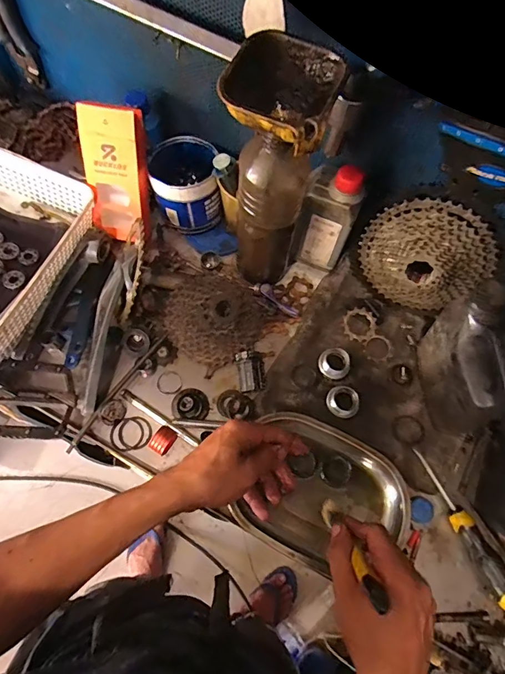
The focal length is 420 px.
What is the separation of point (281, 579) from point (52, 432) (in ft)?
3.227

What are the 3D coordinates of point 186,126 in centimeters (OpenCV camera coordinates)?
(-9.3, -29.7, 59.3)

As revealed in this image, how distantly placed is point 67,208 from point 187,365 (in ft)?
0.999

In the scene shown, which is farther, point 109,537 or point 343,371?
point 343,371

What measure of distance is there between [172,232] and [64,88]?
28.1cm

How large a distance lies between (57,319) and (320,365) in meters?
0.375

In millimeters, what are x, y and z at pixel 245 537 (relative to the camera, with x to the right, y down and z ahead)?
(-22, 601, 1261)

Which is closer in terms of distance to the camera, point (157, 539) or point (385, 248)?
point (385, 248)

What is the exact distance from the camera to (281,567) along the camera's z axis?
1228mm

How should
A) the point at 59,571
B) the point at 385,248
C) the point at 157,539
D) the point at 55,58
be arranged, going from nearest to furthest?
the point at 59,571, the point at 385,248, the point at 55,58, the point at 157,539

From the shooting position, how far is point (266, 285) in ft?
1.985

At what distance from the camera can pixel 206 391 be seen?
57.2cm

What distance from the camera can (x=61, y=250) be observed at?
55.5 centimetres

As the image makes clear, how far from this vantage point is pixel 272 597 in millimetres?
1190

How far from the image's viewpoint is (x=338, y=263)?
633mm

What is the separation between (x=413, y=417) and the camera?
22.16 inches

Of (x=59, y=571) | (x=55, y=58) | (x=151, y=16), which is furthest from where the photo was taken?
(x=55, y=58)

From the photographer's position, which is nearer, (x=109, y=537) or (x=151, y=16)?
(x=109, y=537)

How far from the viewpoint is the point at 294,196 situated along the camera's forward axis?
44.4 cm

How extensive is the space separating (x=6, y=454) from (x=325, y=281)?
3.968 ft

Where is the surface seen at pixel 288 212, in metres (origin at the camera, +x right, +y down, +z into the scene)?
(0.040, -0.139, 0.470)

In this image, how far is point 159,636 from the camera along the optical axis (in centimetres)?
41.4

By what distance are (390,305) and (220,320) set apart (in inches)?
10.32
